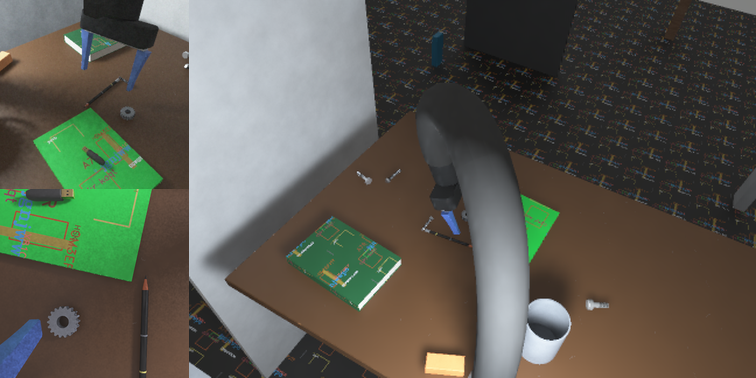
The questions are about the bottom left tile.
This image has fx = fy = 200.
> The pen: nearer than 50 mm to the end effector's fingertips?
No.
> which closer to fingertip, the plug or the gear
The gear.
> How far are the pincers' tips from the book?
Approximately 121 mm.
